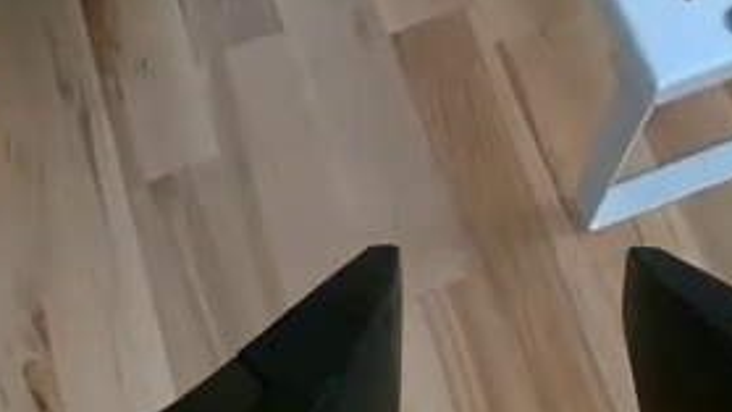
How much distance separates the camera from the spot at (318, 32)?
[1] 399 millimeters
[2] 871 millimeters
Answer: [1] 399 millimeters
How far does the camera sit from the spot at (675, 19)?
[1] 215 millimeters
[2] 132 millimeters
Answer: [1] 215 millimeters
distance from camera to the spot at (680, 310)?
[1] 132 millimeters
[2] 84 millimeters
Answer: [2] 84 millimeters
What's the depth to the spot at (253, 250)?
[1] 683 millimeters
[2] 372 millimeters
Answer: [2] 372 millimeters
Let me know whether the spot at (101, 116) is farther from the camera than 700 millimeters.
[1] No
[2] Yes
Answer: [1] No
I want the one farther from the camera, the spot at (633, 32) or the spot at (27, 1).
[1] the spot at (27, 1)
[2] the spot at (633, 32)
Answer: [1] the spot at (27, 1)
Give the 3D distance separating the spot at (318, 32) and the spot at (633, 32).
[1] 207 millimeters
[2] 104 millimeters
[3] 411 millimeters
Answer: [1] 207 millimeters
